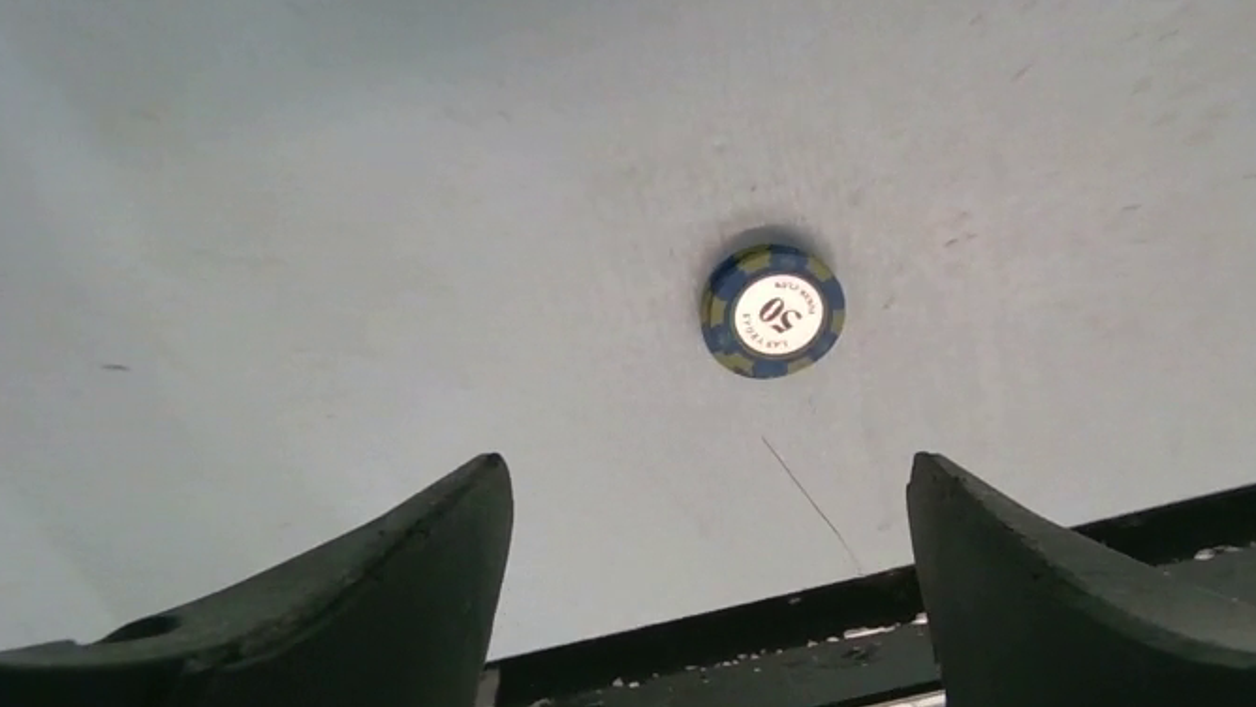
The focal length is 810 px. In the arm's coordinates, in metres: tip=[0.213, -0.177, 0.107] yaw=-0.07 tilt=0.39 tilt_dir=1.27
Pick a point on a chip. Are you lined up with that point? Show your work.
Chip: at (775, 298)
Going straight down, the gripper lands at: (679, 269)
Gap right in the image ≈ 0.028 m
Gap up in the image ≈ -0.008 m
Image right, in the arm's axes = (cos(yaw), sin(yaw)) = (cos(-0.07), sin(-0.07)) = (0.998, -0.070)
Image up, in the arm's axes = (-sin(yaw), cos(yaw)) = (0.070, 0.998)
Move = gap right * image right + gap up * image up = 0.028 * (0.998, -0.070) + (-0.008) * (0.070, 0.998) = (0.027, -0.010) m
New position = tip + move = (0.213, -0.177) + (0.027, -0.010) = (0.240, -0.187) m
Distance to move = sqrt(0.027^2 + (-0.010)^2) = 0.029 m
Lined up (within 0.02 m)? 0.029 >= 0.02, so no
